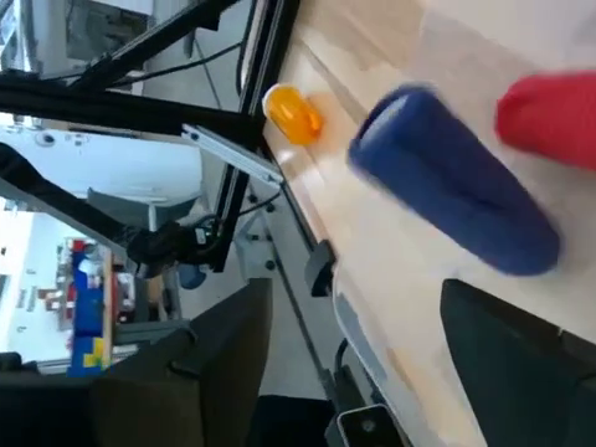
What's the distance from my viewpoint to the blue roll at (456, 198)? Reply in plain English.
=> The blue roll at (456, 198) lies at roughly 0.17m from the camera.
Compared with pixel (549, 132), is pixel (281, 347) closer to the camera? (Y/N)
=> N
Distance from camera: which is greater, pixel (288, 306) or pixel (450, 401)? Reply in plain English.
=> In this photo, of pixel (288, 306) and pixel (450, 401), the more distant one is pixel (288, 306).
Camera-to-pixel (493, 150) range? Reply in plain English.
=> The photo places pixel (493, 150) at a depth of 0.22m.
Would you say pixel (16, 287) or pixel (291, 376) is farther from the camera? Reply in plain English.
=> For pixel (16, 287) versus pixel (291, 376), the deeper object is pixel (16, 287).
